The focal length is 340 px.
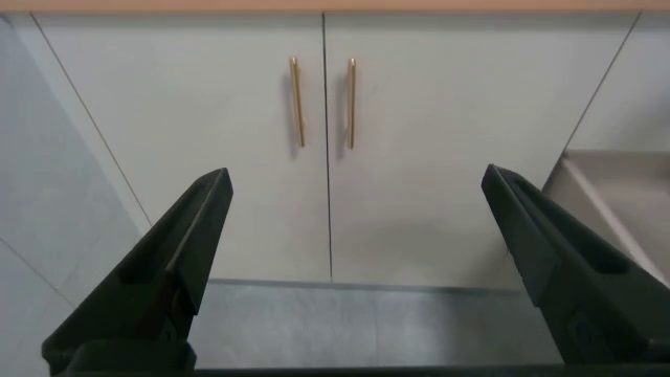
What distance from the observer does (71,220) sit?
51.0 centimetres

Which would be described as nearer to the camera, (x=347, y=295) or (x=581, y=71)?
(x=581, y=71)

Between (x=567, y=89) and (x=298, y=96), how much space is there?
1.132 ft

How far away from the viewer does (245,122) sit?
0.483m

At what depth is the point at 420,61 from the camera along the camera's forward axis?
0.416 m

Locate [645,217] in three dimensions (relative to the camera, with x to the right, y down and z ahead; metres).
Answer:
(0.527, 0.042, 0.576)

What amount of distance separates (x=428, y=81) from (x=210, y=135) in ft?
1.028

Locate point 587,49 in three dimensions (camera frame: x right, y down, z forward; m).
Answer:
(0.298, -0.168, 0.399)

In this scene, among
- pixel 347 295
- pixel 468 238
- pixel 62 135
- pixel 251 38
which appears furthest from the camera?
pixel 347 295

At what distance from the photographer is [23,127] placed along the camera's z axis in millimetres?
429

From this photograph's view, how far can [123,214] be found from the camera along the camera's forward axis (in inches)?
24.21

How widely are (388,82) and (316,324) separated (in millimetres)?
628

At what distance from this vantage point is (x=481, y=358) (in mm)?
792

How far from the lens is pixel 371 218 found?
1.967 ft

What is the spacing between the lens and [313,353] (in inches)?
31.29

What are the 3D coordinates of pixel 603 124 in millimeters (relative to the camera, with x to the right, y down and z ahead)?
(368, -94, 464)

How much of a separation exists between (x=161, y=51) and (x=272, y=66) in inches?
5.48

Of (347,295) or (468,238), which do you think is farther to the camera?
(347,295)

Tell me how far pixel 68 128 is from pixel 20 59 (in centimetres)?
10.2

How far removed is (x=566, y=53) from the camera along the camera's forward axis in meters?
0.404

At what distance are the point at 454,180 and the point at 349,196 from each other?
0.169 meters

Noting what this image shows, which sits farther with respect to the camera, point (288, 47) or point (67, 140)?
point (67, 140)

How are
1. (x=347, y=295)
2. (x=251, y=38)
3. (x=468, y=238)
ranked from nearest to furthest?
(x=251, y=38) → (x=468, y=238) → (x=347, y=295)
